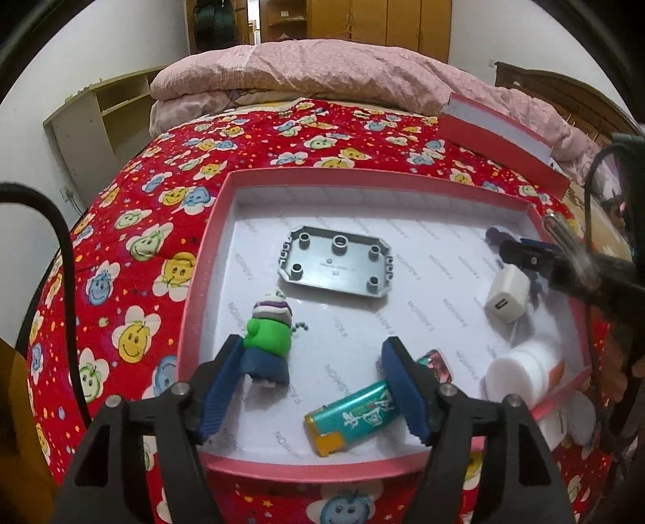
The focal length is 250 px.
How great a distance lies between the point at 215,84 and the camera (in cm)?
48.2

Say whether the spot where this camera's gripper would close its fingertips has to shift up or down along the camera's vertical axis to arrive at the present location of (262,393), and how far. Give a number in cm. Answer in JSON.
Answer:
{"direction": "down", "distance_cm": 2.5}

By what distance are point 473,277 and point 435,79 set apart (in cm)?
73.5

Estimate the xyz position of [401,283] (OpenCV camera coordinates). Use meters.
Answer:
(0.056, 0.004, 0.150)

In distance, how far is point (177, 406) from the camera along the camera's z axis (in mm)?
62

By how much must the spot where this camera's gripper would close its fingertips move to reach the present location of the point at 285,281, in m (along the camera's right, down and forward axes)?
(-0.016, -0.032, 0.018)

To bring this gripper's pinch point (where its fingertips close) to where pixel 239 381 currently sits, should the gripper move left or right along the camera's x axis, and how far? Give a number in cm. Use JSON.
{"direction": "left", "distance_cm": 3.8}

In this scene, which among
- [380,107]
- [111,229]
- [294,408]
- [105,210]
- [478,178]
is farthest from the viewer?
[380,107]

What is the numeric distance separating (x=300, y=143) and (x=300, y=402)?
0.268 m

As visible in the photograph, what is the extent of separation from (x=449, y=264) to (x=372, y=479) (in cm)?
14.6

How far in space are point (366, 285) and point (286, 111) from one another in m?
0.420

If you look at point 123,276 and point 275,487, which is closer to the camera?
point 275,487

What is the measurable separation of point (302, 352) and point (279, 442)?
0.050 m

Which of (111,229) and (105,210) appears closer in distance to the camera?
(111,229)

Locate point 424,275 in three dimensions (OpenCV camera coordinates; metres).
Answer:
(0.075, -0.001, 0.154)

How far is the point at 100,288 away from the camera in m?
0.138

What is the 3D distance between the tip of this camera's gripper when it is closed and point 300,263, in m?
0.048

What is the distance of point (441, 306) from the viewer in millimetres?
142

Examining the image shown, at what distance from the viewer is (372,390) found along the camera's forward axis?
0.108 meters

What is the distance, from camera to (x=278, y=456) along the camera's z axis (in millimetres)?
98

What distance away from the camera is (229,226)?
16.3 centimetres

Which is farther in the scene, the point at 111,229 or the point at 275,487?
the point at 111,229

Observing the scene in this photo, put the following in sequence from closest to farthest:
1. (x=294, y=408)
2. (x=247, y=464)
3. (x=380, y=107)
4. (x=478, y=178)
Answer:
1. (x=247, y=464)
2. (x=294, y=408)
3. (x=478, y=178)
4. (x=380, y=107)

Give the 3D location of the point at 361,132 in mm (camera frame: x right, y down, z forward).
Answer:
(77, -226, 336)

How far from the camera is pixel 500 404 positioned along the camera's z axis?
6.0 centimetres

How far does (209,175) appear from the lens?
22.5 centimetres

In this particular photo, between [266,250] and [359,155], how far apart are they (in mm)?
169
